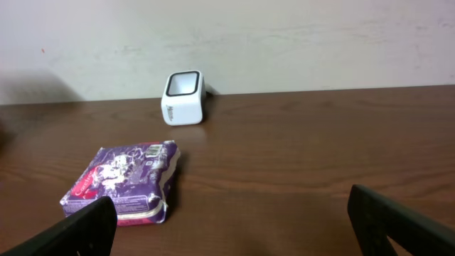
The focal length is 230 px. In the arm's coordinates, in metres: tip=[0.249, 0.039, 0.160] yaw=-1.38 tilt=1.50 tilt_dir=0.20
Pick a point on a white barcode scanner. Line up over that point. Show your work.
White barcode scanner: pixel (183, 95)
Spot straight below the gripper: below the picture
Offset right in the picture ≈ -0.104 m
Offset up in the picture ≈ 0.400 m
Picture right, in the arm's axes = (cos(yaw), sin(yaw)) = (cos(-1.38), sin(-1.38)) = (0.190, -0.982)
Picture up, in the arm's axes = (-sin(yaw), cos(yaw)) = (0.982, 0.190)
Move = offset right × picture right + offset up × picture up = -0.104 × (0.190, -0.982) + 0.400 × (0.982, 0.190) = (0.373, 0.178) m
Target = tip + move = (0.249, 0.039) + (0.373, 0.178) = (0.622, 0.217) m
Distance to move = √(0.373² + 0.178²) = 0.413 m
Lined up already (within 0.02 m)? 0.413 ≥ 0.02, so no
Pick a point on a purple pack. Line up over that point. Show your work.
Purple pack: pixel (129, 173)
Spot straight below the gripper: below the picture
Offset right in the picture ≈ -0.140 m
Offset up in the picture ≈ 0.167 m
Picture right, in the arm's axes = (cos(yaw), sin(yaw)) = (cos(-1.38), sin(-1.38)) = (0.190, -0.982)
Picture up, in the arm's axes = (-sin(yaw), cos(yaw)) = (0.982, 0.190)
Move = offset right × picture right + offset up × picture up = -0.140 × (0.190, -0.982) + 0.167 × (0.982, 0.190) = (0.137, 0.169) m
Target = tip + move = (0.249, 0.039) + (0.137, 0.169) = (0.386, 0.208) m
Distance to move = √(0.137² + 0.169²) = 0.218 m
Lined up already (within 0.02 m)? 0.218 ≥ 0.02, so no
